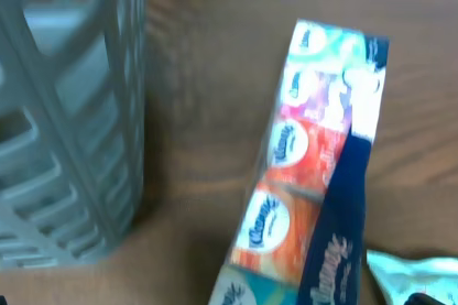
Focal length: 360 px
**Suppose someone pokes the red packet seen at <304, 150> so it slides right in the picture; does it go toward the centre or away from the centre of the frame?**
away from the centre

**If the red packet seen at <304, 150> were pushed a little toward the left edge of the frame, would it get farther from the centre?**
no

